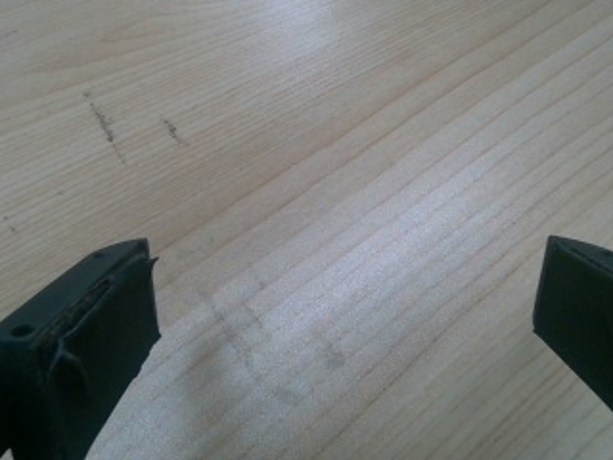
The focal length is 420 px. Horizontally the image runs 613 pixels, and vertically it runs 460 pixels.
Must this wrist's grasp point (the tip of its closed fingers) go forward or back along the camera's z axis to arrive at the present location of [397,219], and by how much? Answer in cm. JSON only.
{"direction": "forward", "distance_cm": 2.6}

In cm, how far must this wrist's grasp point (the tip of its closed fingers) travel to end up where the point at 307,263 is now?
2.1

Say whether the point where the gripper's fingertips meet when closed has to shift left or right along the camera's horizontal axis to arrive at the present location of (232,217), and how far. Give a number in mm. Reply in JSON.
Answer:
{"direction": "left", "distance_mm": 33}

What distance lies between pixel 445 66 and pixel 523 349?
11.4cm

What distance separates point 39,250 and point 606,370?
0.511 ft

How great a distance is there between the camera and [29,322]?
60 millimetres

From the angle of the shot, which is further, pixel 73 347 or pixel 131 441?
pixel 131 441

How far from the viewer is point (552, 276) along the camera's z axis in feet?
0.28

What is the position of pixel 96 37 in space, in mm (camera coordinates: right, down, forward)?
(-92, -85, 181)

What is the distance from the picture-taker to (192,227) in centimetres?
13.8

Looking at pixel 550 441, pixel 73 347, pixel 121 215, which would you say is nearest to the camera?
pixel 73 347

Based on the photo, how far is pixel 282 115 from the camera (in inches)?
6.28

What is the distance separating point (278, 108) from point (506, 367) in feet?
0.39

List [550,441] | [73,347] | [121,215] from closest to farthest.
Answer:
[73,347] < [550,441] < [121,215]

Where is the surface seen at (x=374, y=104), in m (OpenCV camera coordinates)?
(0.026, -0.049, 0.162)

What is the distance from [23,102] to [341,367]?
160 millimetres

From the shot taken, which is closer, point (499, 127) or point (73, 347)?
point (73, 347)

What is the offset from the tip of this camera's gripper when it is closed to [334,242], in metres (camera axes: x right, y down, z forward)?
(0.001, -0.003, 0.022)

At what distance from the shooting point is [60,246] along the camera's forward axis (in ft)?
0.45

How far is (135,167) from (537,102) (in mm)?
155

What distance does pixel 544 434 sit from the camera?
0.360ft

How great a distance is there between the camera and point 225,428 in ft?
0.36

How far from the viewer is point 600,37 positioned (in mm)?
178

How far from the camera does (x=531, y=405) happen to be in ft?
0.37

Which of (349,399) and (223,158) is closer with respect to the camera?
(349,399)

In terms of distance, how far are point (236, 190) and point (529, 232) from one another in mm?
99

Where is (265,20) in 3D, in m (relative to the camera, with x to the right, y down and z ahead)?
(-0.018, -0.093, 0.184)
